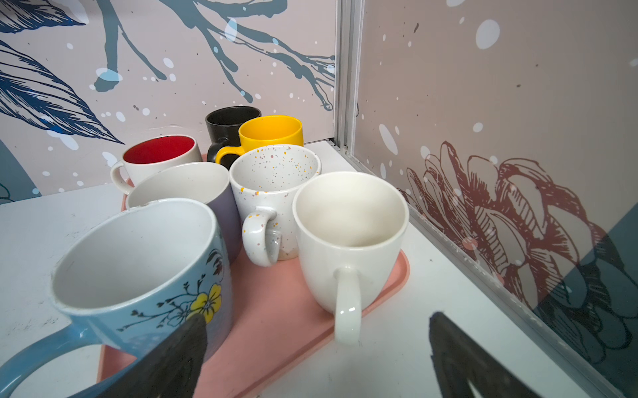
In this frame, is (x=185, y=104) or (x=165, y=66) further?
(x=185, y=104)

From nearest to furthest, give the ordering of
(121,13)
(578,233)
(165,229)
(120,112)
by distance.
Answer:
(165,229), (578,233), (121,13), (120,112)

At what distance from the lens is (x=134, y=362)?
0.133 meters

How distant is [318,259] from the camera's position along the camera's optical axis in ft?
0.467

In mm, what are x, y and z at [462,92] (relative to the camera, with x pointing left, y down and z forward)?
(-164, -111, 255)

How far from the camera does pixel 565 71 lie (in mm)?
174

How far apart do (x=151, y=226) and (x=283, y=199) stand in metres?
0.097

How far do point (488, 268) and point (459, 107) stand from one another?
7.59 inches

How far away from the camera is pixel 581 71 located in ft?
0.548

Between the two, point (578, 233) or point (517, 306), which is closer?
point (578, 233)

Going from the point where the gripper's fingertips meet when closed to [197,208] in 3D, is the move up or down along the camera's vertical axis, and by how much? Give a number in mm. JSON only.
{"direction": "up", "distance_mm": 42}

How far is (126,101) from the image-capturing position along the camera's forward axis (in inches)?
14.67

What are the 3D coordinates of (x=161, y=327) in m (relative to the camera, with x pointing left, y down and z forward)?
(0.082, 0.065, 0.117)

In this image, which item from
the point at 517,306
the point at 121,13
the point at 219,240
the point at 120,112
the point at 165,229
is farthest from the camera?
the point at 120,112

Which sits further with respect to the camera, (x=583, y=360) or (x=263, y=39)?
(x=263, y=39)

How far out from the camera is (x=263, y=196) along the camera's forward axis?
0.184 meters

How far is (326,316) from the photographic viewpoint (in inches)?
7.98

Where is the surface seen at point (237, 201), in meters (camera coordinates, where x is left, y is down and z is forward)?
(0.074, 0.005, 0.205)

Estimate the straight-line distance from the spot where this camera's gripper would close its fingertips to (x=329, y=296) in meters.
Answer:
0.072

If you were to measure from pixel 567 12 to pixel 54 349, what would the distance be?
14.60 inches

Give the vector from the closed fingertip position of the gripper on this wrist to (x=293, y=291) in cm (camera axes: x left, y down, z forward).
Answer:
(2.3, 3.9, 12.7)

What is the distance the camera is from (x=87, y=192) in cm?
35.9

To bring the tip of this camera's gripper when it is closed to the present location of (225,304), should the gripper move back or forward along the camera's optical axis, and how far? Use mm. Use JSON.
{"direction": "forward", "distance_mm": 64}

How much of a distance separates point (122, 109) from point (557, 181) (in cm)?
58.2

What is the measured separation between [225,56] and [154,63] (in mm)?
111

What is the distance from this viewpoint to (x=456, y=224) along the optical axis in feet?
1.022

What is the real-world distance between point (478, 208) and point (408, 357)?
0.621 feet
